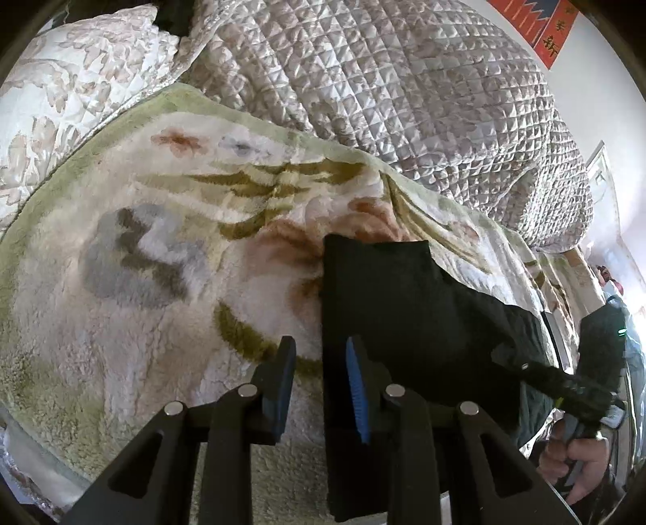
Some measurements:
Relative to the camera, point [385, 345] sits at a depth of 16.1 centimeters.
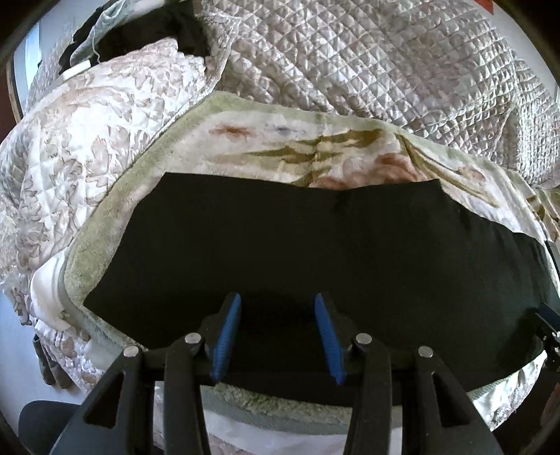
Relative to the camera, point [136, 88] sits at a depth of 20.6 centimeters.
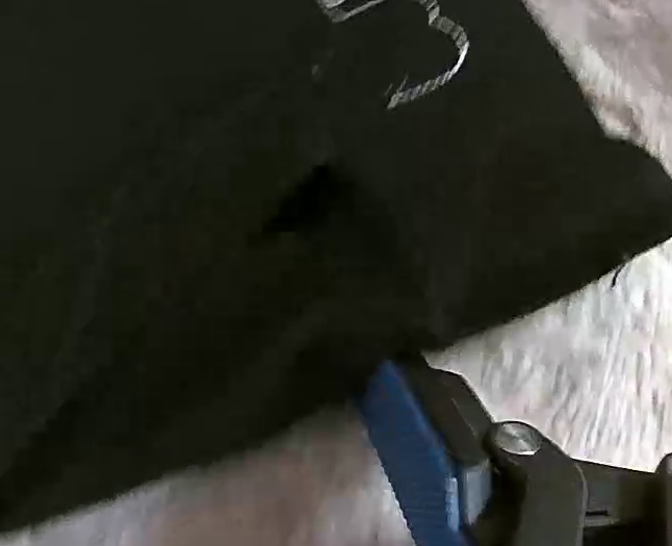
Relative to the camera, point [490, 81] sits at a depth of 12.9 centimeters.
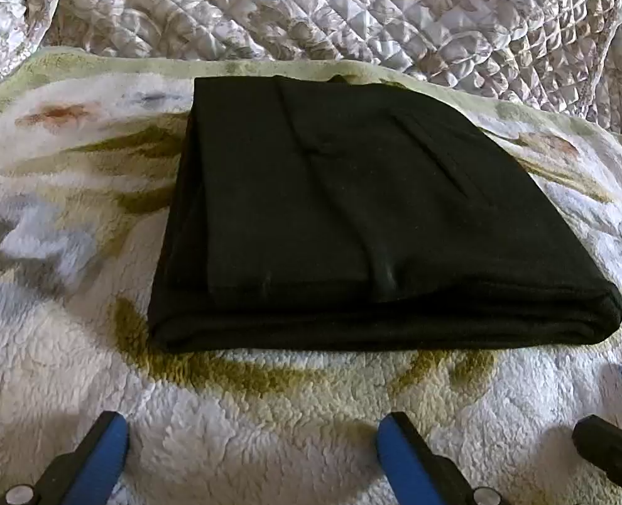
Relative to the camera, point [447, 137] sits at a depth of 20.9 centimeters.
